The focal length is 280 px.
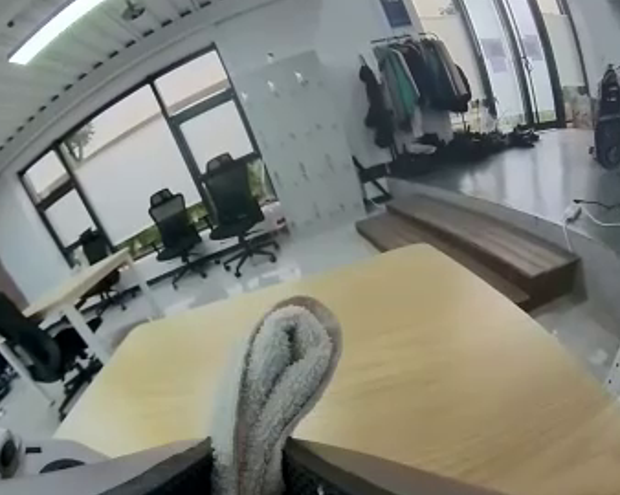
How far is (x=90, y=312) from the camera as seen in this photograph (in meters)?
2.963

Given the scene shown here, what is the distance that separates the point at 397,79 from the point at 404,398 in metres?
3.316

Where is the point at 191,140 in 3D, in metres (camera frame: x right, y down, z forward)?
(-1.489, -1.472, 3.418)

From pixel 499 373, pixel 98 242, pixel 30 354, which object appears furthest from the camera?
pixel 98 242

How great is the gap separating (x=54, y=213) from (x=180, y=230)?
2.391 meters

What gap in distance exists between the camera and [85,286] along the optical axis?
1.396 m

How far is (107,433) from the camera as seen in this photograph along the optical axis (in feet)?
0.720

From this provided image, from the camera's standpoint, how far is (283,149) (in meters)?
2.877

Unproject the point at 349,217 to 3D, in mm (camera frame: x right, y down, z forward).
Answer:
(436, -336, 3161)

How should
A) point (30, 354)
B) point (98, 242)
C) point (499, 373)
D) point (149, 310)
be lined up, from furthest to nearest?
point (98, 242), point (149, 310), point (30, 354), point (499, 373)

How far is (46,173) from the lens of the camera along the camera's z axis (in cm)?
305.4

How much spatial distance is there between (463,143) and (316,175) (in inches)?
72.85

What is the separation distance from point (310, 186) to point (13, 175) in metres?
4.333

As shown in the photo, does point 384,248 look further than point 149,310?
No

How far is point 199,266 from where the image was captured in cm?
340.6

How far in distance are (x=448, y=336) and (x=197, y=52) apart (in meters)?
4.038

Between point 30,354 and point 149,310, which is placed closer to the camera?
point 30,354

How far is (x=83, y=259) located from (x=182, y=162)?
223.8 centimetres

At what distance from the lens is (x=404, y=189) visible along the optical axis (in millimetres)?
3043

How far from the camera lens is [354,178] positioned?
3049mm

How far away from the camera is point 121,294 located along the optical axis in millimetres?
3329

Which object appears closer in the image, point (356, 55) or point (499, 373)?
point (499, 373)

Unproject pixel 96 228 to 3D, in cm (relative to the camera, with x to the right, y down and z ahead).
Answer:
(-320.2, -43.4, 348.2)
